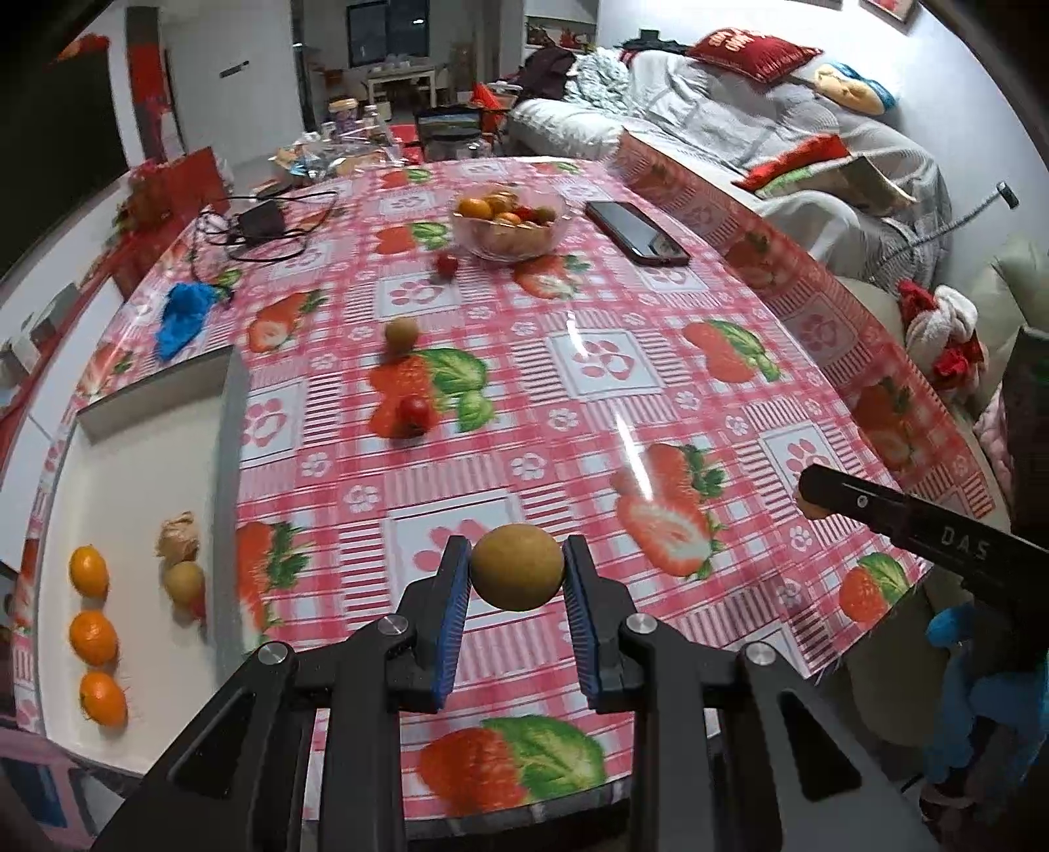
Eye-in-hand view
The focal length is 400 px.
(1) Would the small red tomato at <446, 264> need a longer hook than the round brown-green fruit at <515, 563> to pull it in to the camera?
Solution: yes
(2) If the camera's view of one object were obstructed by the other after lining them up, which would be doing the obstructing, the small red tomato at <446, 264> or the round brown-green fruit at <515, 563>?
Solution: the round brown-green fruit
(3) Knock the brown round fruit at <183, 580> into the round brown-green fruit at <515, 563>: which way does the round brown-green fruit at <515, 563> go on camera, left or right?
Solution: right
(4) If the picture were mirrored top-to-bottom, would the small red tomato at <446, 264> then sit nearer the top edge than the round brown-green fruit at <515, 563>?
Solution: no
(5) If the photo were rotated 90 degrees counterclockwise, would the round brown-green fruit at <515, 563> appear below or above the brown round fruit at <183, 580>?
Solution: above
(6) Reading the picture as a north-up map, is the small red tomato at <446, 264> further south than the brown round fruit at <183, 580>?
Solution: no
